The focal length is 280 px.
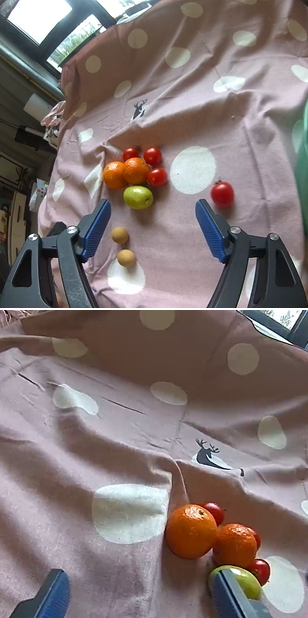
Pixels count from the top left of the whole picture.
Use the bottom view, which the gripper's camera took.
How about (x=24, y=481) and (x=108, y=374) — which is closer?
(x=24, y=481)

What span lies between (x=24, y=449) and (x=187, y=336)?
392 millimetres

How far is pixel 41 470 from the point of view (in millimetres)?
227

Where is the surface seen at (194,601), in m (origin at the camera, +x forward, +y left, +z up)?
(0.201, -0.033, -0.108)

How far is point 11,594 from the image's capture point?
0.492ft

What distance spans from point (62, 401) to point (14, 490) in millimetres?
150

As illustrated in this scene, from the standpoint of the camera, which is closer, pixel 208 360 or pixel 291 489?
pixel 291 489

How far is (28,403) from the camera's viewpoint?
0.996 ft

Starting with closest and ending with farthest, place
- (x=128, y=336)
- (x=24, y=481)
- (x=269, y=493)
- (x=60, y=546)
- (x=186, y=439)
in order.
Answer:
(x=60, y=546) → (x=24, y=481) → (x=269, y=493) → (x=186, y=439) → (x=128, y=336)

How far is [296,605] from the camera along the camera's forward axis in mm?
234

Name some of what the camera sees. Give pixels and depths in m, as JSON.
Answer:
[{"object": "raised hump", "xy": [144, 320], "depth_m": 0.486}, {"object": "oranges", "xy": [189, 531], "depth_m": 0.215}]

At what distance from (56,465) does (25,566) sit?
0.306 feet

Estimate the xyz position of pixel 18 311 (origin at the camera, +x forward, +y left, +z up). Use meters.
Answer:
(0.476, 0.276, 0.332)

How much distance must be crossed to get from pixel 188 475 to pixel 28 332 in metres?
0.379

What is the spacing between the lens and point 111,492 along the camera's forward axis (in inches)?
8.86

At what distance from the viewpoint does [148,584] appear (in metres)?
0.164

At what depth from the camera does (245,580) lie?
197mm

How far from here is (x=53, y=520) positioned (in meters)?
0.203
